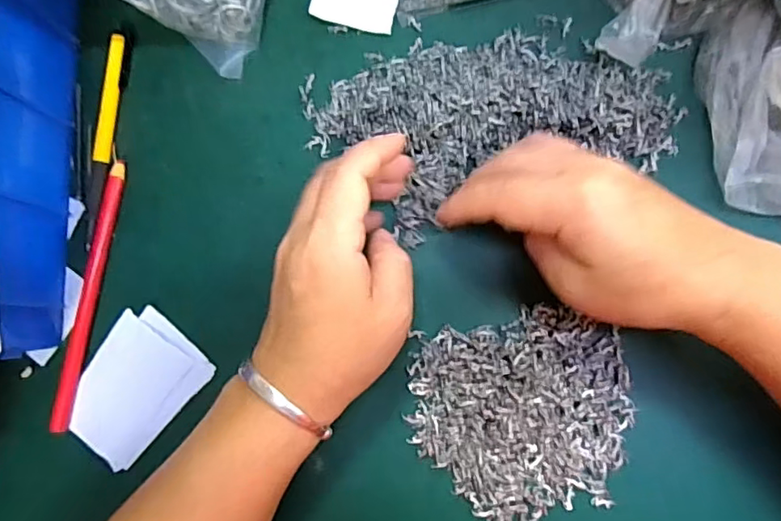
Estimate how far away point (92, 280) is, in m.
0.318
